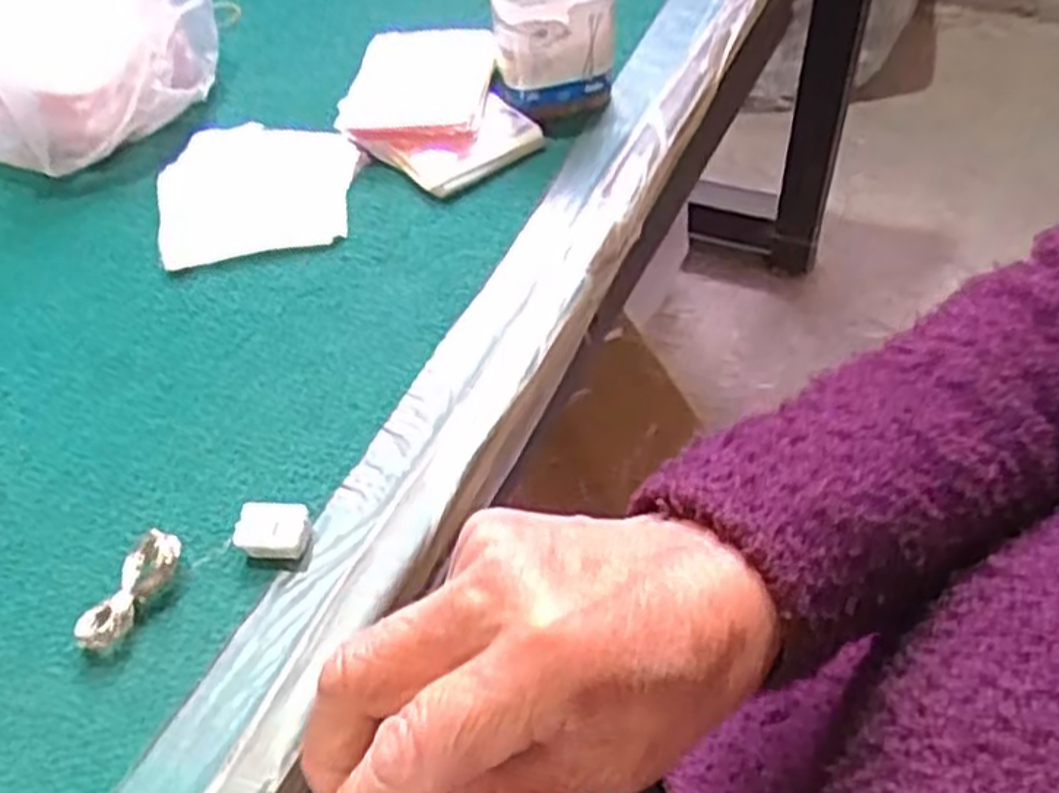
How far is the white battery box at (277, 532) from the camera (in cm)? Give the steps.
Edges: (233, 531), (312, 531)
Actual size: about 3.3 cm
Apparent size = 312 - 233 = 79 px
Focal length: about 950 px
Depth = focal length * actual size / apparent size = 950 * 3.3 / 79 = 39.7 cm
